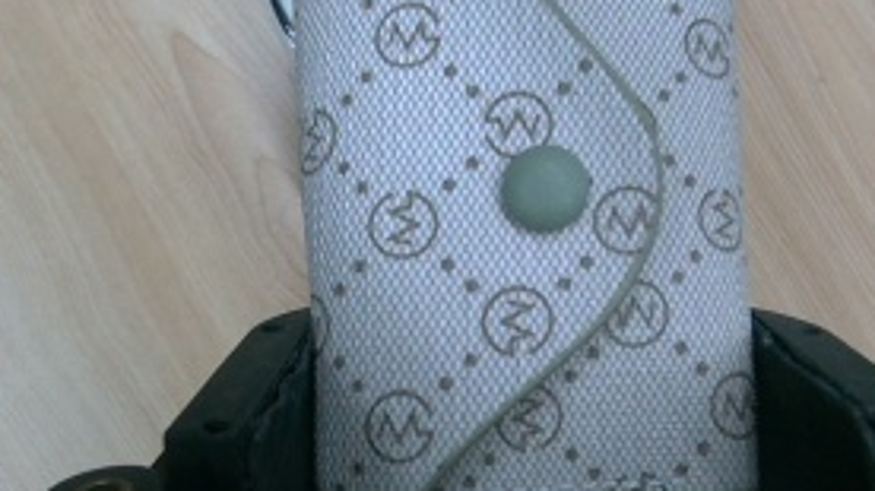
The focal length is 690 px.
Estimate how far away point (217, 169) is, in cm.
24.9
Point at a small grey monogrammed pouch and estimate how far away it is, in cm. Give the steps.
Pixel: (524, 216)
Edge pixels: (312, 248), (740, 226)
Size in pixels = √((740 - 312)² + (248 - 226)²) = 429 px
True size ≈ 5.3 cm
Depth = focal length · true size / size in pixels = 690 · 5.3 / 429 = 8.5 cm
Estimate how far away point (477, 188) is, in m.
0.082
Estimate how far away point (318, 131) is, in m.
0.084
